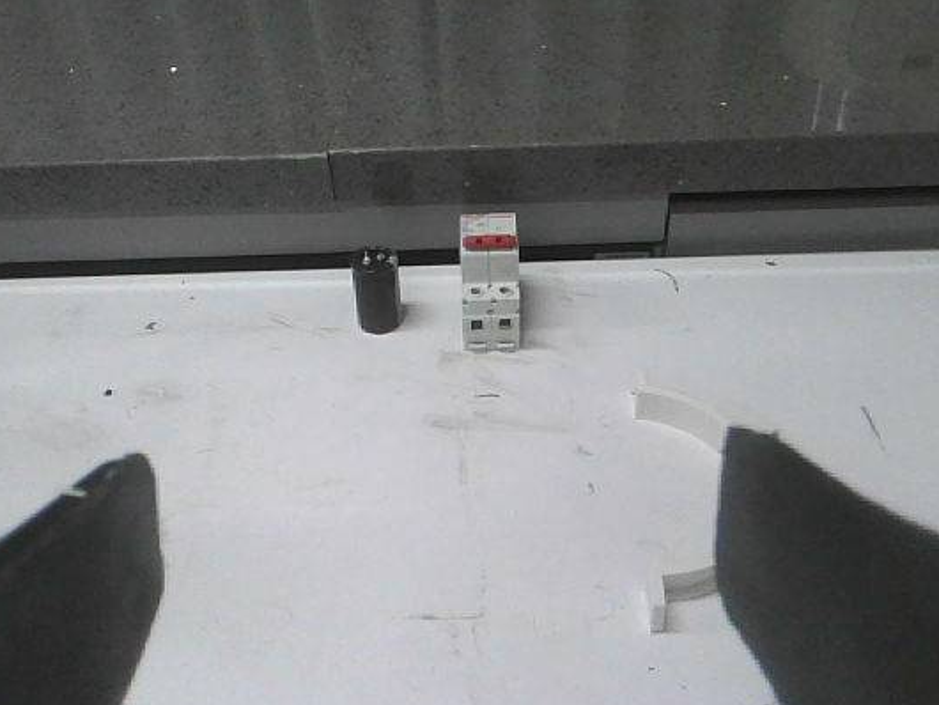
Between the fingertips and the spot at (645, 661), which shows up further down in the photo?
the spot at (645, 661)
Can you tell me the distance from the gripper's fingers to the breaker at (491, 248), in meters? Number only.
0.403
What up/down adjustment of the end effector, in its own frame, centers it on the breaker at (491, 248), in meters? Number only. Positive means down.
0.094
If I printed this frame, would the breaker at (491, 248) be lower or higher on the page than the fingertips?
higher
